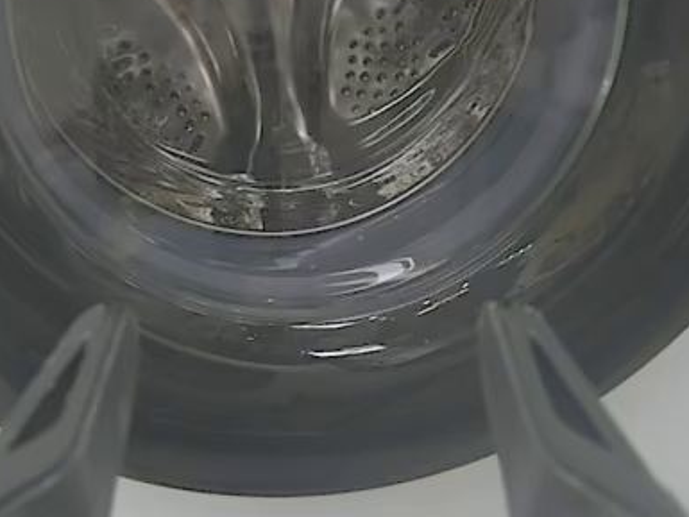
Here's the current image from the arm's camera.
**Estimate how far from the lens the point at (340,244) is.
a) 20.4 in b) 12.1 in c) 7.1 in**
a) 20.4 in

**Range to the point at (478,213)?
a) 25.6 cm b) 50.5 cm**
b) 50.5 cm

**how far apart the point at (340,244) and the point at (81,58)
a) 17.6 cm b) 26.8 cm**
a) 17.6 cm

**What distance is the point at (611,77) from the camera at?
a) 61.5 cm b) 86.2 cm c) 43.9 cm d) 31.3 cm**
c) 43.9 cm

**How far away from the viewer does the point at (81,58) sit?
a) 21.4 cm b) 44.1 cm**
b) 44.1 cm

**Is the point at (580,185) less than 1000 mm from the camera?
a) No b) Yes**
b) Yes

